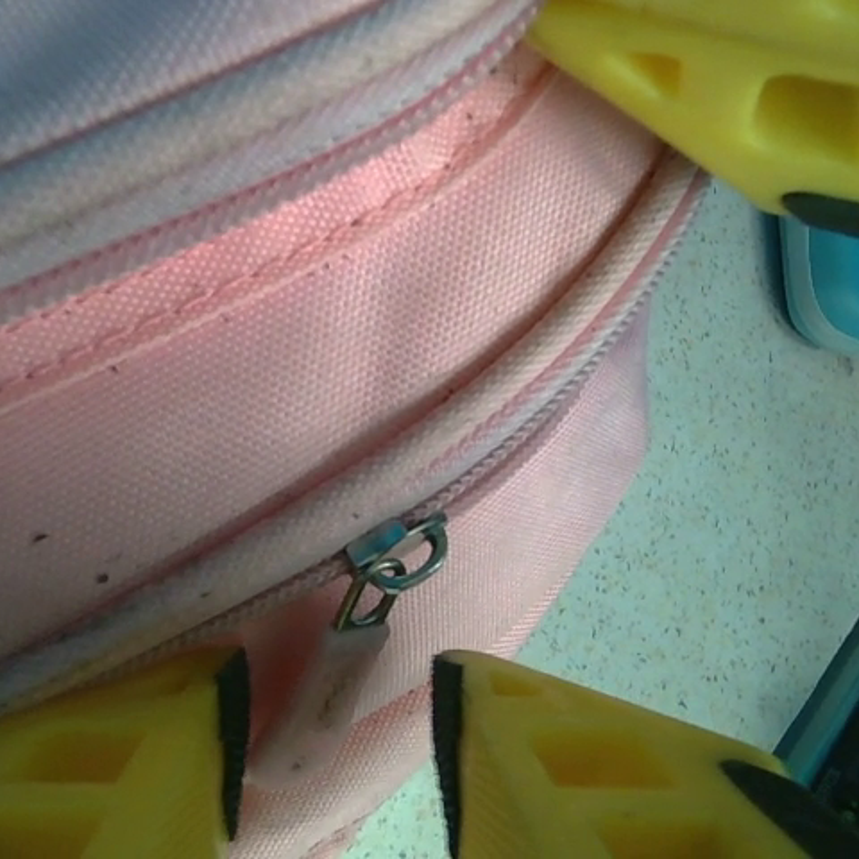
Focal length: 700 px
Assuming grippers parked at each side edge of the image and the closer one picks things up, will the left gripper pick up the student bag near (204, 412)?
yes
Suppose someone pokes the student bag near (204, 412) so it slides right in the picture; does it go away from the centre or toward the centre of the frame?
toward the centre
